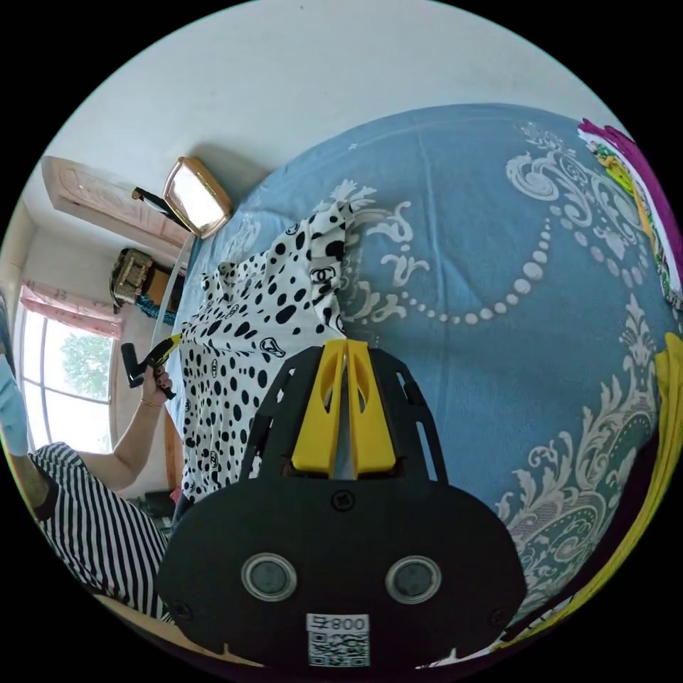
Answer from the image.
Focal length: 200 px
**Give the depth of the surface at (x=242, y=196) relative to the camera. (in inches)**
23.3 in.

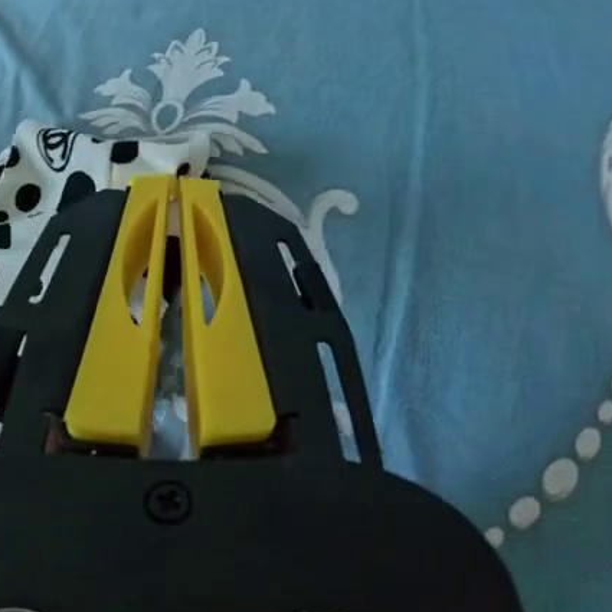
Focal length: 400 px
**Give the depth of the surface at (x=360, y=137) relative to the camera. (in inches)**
7.7 in.

